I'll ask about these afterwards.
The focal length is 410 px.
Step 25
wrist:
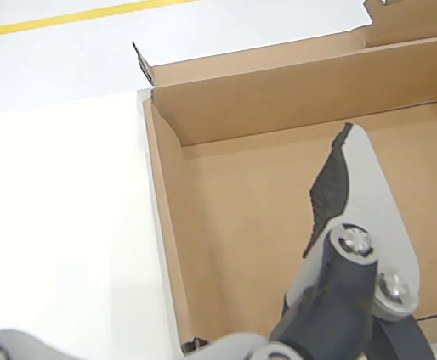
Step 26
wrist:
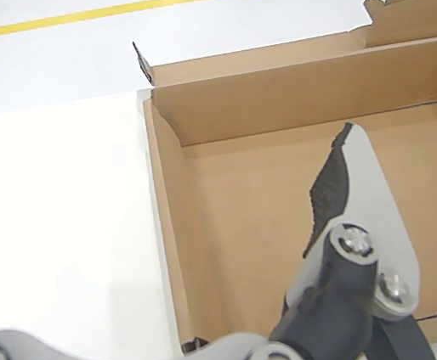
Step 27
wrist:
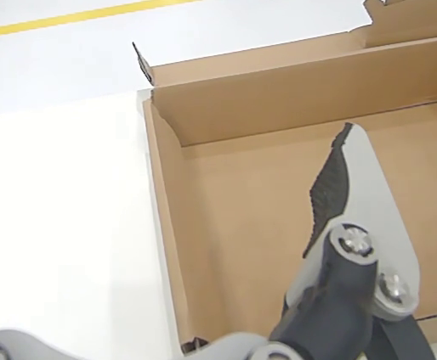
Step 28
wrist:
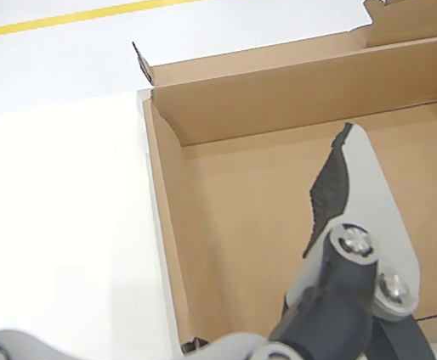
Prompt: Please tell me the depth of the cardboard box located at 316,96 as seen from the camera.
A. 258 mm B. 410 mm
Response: B

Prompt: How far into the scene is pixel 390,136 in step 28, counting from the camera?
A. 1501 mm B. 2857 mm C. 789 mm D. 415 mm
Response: D

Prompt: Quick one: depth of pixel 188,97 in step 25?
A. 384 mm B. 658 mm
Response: A

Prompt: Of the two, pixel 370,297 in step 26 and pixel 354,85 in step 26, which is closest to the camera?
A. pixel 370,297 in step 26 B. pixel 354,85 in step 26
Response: A

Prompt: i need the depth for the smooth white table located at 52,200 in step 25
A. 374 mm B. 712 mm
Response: A

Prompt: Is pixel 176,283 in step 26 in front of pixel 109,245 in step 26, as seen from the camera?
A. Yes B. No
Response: A

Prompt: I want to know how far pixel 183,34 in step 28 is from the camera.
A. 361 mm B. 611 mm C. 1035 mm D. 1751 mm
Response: D

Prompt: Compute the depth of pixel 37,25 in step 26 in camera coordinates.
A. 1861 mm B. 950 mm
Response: A

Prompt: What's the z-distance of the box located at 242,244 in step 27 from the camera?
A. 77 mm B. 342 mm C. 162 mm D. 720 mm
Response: B

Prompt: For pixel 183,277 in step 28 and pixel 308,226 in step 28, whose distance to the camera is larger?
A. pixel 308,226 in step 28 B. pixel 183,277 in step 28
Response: A

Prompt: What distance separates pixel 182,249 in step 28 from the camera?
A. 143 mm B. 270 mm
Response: B

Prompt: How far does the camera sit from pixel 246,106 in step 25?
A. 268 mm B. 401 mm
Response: B

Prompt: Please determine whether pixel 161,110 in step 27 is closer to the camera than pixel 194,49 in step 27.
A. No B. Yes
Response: B

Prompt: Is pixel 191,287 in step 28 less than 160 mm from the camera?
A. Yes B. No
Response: B

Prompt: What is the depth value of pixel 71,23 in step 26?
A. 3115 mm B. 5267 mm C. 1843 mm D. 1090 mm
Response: C

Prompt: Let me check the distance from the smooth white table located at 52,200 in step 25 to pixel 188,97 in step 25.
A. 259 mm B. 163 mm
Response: B

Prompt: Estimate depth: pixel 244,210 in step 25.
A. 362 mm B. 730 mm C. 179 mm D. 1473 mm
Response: A

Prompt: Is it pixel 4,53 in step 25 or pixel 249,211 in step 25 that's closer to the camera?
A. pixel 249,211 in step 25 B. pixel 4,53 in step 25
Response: A

